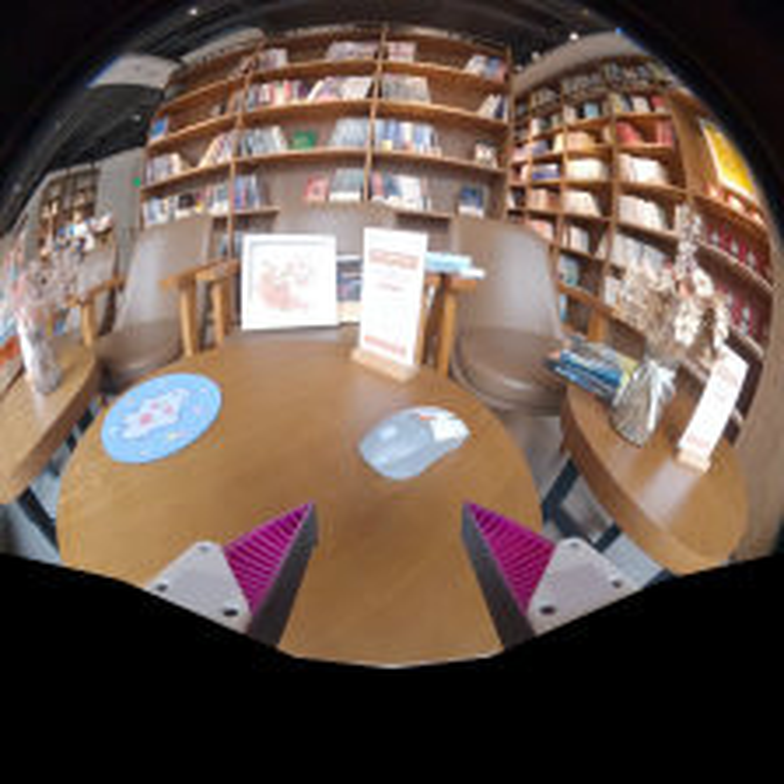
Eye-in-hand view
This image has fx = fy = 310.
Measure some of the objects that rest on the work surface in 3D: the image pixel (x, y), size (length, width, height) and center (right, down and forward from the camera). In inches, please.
- gray computer mouse: [414, 439], [4.4, 2.1, 1.5], [1.0, 2.0, 12.5] in

